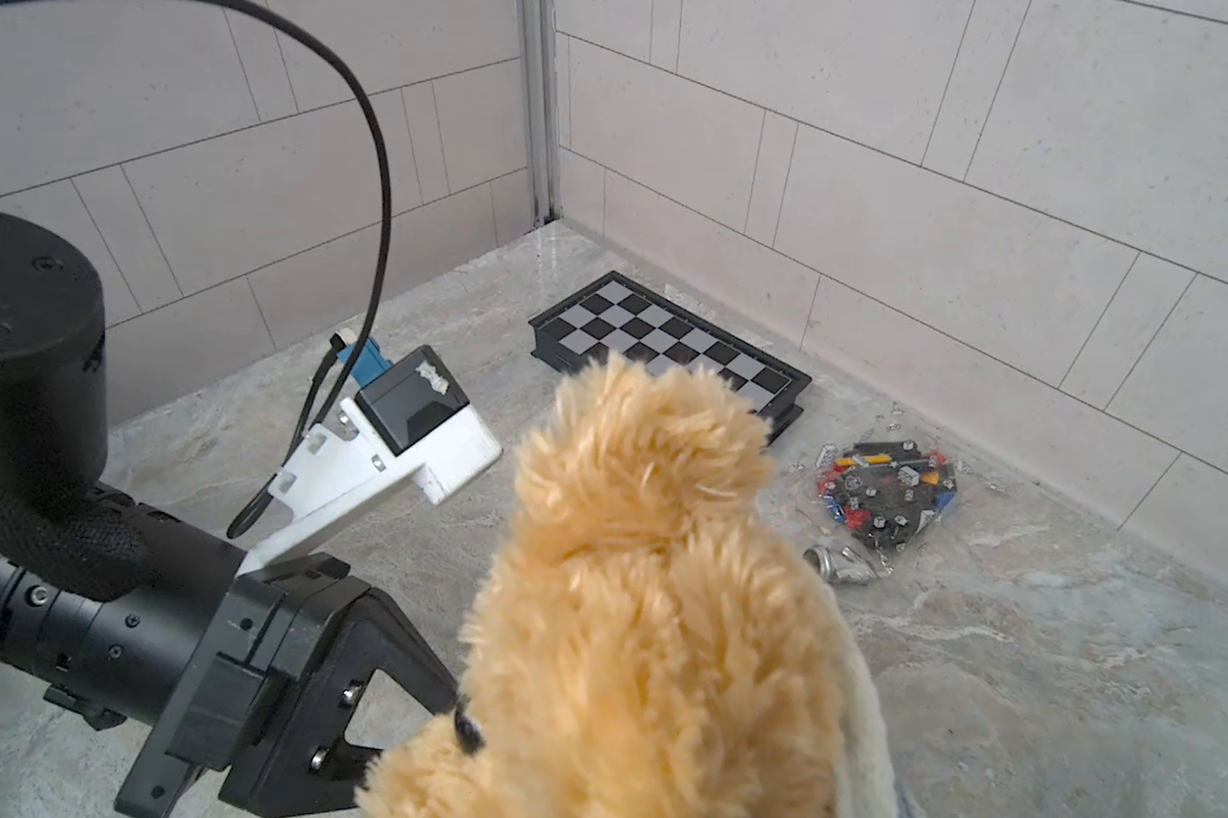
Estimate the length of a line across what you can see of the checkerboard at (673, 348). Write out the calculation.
Physical size ≈ 25.9 cm
Edge pixels: (548, 308), (801, 389)
Size in pixels = √((801 - 548)² + (389 - 308)²) = 266 px
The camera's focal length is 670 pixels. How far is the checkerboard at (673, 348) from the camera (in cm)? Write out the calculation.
Distance from the camera = focal length · physical size / size in pixels = 670 · 25.9 / 266 = 65.2 cm
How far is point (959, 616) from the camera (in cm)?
50.4
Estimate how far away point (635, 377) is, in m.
0.110
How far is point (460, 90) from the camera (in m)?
0.759
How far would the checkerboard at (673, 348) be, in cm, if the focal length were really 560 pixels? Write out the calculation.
Distance from the camera = focal length · physical size / size in pixels = 560 · 25.9 / 266 = 54.5 cm
